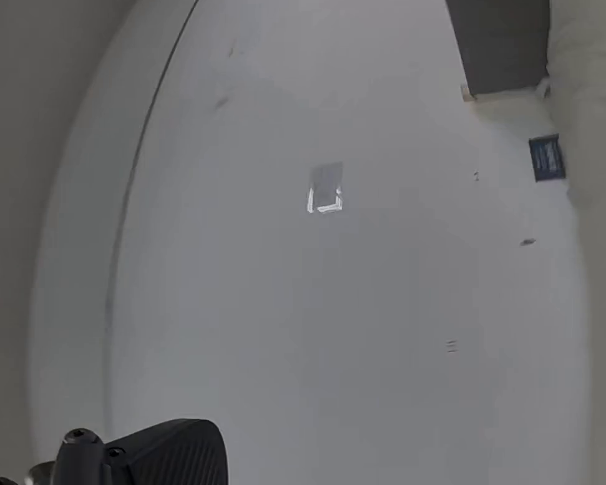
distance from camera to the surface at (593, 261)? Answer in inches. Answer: 25.7 inches.
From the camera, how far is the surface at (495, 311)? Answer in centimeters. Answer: 102.4 centimeters.
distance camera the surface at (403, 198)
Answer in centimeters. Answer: 129.1 centimeters.
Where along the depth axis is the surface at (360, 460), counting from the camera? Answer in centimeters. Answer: 114.3 centimeters.
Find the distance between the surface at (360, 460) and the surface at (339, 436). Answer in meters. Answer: 0.119 meters.
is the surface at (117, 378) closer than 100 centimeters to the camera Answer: No.
